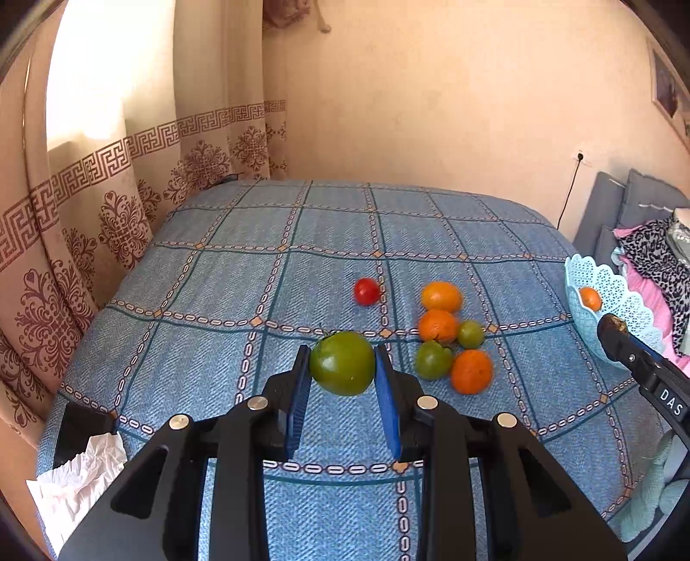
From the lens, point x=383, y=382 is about 0.091 m away.
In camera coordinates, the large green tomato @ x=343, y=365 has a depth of 0.102 m.
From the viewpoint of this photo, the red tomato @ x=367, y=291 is 0.272 m away.
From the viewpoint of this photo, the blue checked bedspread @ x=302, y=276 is 0.305 m away.
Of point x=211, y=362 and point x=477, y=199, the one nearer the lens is point x=211, y=362.
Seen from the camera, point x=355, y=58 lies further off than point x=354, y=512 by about 0.650 m.
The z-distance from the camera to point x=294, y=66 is 0.812 m.
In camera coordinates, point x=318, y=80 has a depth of 0.855 m.
